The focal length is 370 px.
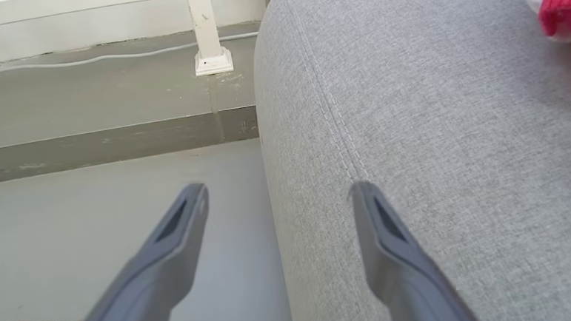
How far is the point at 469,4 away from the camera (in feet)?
0.739

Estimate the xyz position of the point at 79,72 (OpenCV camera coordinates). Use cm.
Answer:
(-41.8, -17.9, 71.9)

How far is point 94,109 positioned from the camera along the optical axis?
633 mm

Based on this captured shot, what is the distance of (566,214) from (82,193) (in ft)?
2.094

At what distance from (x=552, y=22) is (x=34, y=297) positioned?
0.608 m

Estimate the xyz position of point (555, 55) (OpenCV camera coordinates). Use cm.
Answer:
(13.0, -5.0, 17.8)

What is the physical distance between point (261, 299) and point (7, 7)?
1.952ft

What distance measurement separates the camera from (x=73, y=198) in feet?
1.917

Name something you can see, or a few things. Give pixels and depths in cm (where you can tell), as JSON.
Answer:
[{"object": "seat", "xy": [459, 196], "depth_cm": 14.8}, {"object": "cable", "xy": [89, 58]}]

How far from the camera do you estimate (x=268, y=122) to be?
0.306 meters

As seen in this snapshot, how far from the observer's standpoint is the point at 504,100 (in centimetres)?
16.8

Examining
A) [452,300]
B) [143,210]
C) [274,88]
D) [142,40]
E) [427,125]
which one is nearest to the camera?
[452,300]

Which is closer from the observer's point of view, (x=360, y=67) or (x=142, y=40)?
(x=360, y=67)

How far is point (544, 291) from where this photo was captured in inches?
4.64

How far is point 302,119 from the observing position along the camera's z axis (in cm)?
23.5

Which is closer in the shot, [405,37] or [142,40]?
[405,37]

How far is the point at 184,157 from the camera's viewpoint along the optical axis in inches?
24.99

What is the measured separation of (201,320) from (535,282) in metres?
0.404
